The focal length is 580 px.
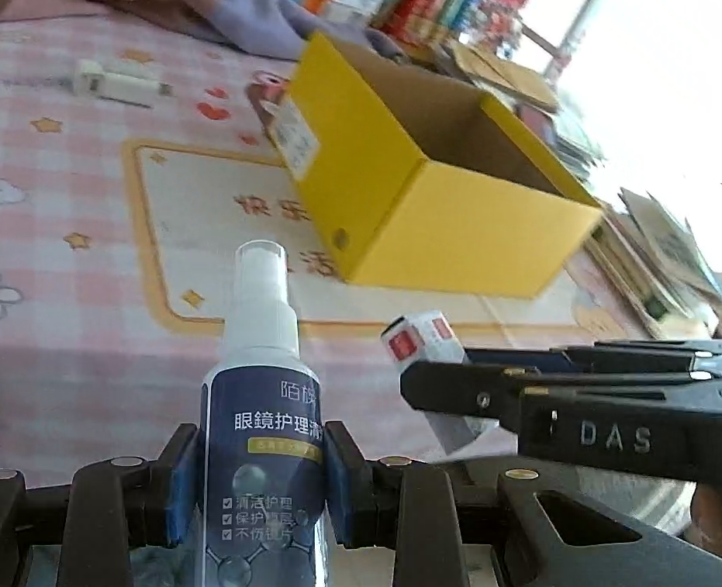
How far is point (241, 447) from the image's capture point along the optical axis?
11.9 cm

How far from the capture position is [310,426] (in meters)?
0.128

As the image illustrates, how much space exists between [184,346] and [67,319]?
0.227 feet

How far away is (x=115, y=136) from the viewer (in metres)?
0.435

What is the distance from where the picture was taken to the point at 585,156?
2.922 feet

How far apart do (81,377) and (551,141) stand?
74.9 cm

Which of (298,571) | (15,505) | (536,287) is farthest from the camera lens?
(536,287)

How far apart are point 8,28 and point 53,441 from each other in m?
0.453

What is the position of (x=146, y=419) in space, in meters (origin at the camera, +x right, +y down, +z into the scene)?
(-0.134, 0.080, 0.343)

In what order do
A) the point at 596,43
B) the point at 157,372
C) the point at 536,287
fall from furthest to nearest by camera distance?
1. the point at 596,43
2. the point at 536,287
3. the point at 157,372

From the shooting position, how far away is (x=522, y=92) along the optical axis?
0.836 m

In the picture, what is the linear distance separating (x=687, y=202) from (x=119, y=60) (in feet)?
5.790

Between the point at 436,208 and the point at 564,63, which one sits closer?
the point at 436,208

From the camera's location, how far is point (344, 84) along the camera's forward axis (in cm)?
45.0

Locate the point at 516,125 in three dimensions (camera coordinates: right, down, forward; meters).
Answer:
(0.172, -0.179, 0.594)

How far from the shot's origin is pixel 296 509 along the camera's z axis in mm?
116

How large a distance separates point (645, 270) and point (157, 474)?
0.729 m

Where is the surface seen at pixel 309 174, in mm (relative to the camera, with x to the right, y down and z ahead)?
(-43, -102, 489)

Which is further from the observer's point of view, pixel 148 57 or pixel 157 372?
pixel 148 57

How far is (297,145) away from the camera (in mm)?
508

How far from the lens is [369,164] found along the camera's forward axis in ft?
1.366

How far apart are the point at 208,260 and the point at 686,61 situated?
1802mm

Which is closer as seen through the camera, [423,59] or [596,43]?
[423,59]
